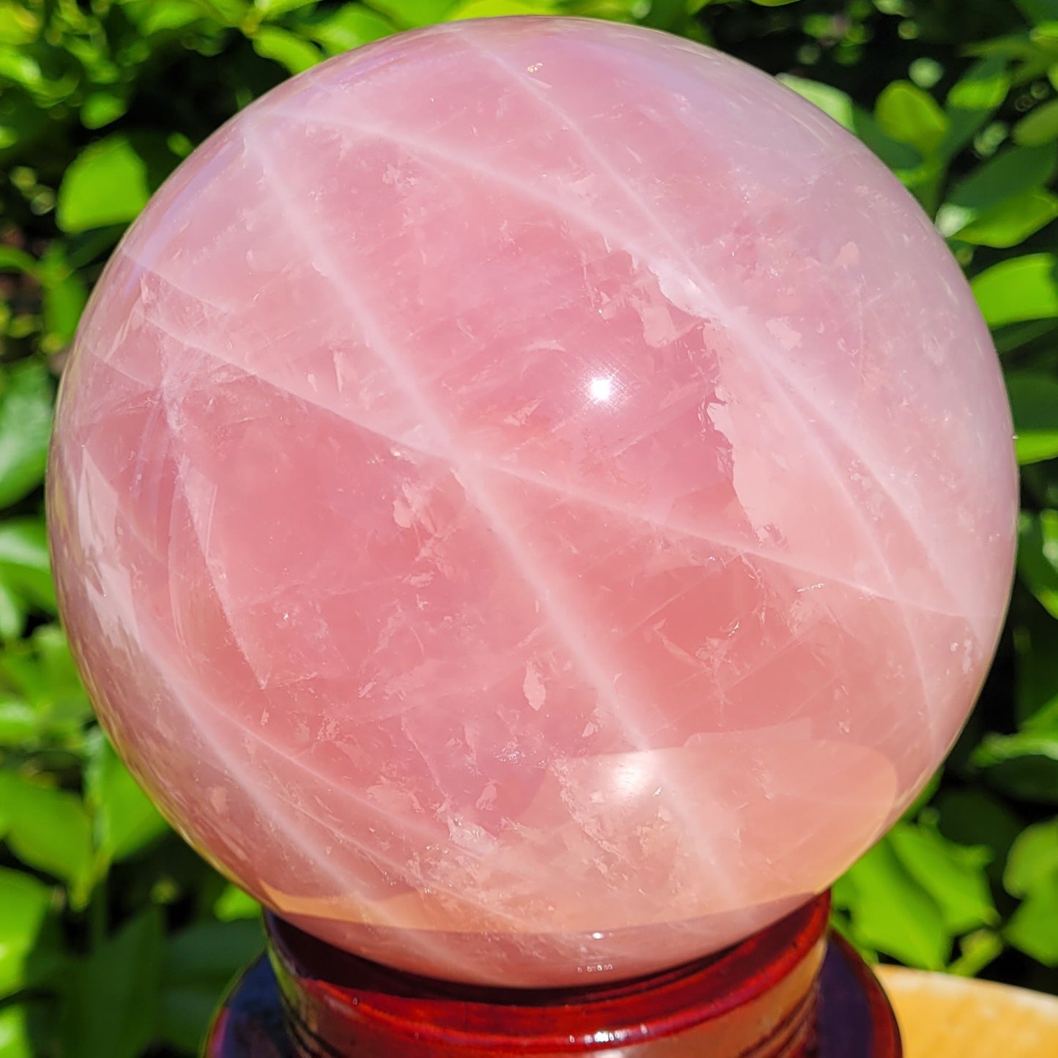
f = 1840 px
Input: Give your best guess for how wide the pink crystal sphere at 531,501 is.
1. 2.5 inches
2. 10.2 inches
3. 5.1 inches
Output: 3
